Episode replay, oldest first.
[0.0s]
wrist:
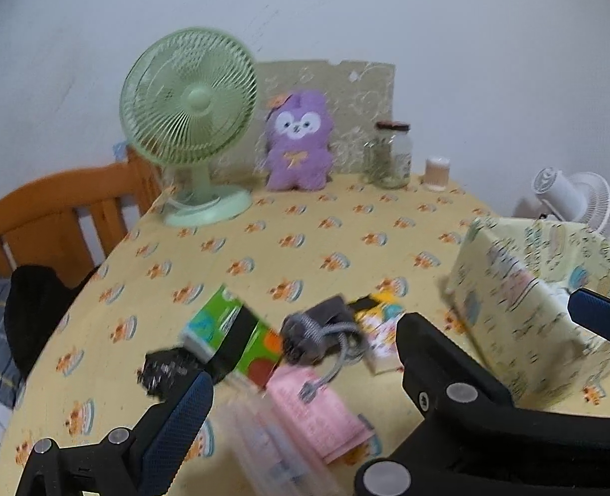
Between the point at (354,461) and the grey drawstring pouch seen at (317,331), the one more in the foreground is the point at (354,461).
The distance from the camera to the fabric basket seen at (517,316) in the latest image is 178 millimetres.
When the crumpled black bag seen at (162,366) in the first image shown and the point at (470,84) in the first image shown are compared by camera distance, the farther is the point at (470,84) in the first image shown.
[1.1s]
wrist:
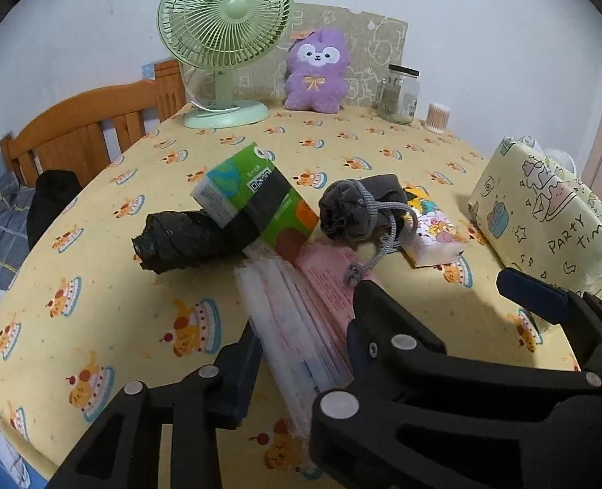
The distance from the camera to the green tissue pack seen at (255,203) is 144 millimetres.
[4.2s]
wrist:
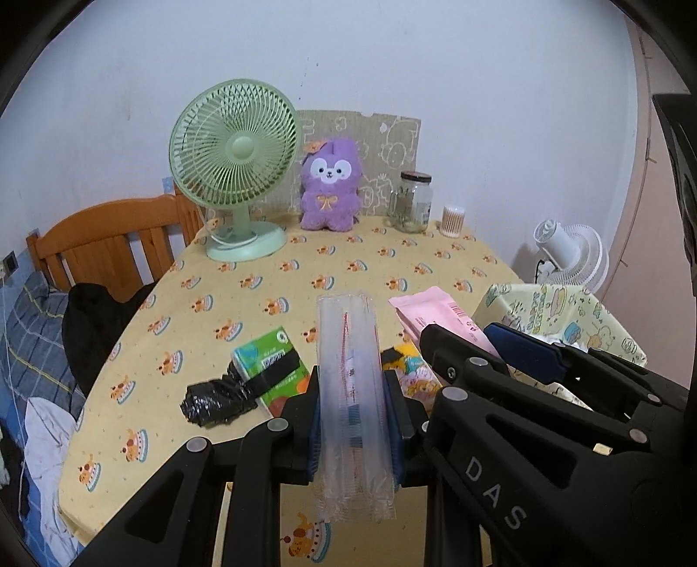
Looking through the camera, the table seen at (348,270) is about 451 millimetres away.
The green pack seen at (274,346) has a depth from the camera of 230 millimetres.
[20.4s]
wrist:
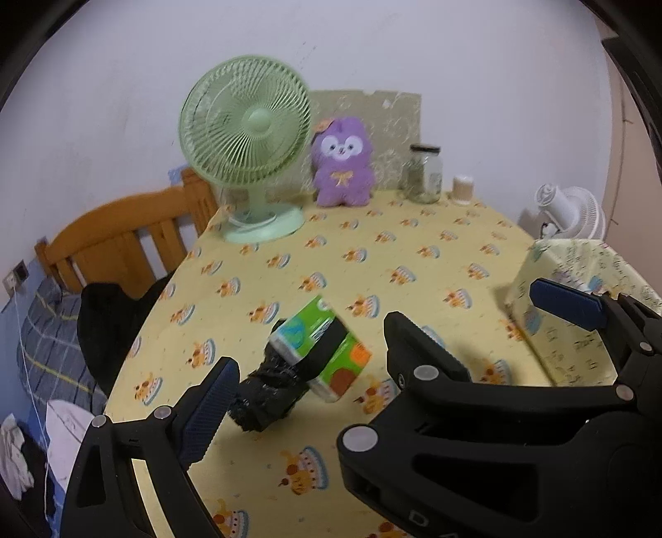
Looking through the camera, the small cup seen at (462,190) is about 538 millimetres away.
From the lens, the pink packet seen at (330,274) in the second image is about 153 millimetres away.
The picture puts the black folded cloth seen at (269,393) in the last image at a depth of 172 millimetres.
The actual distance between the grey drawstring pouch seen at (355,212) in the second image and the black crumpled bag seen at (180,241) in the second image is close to 103 millimetres.
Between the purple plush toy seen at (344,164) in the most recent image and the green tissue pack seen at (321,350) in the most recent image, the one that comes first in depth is the green tissue pack.
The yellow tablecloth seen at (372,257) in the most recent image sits 374 millimetres from the camera.
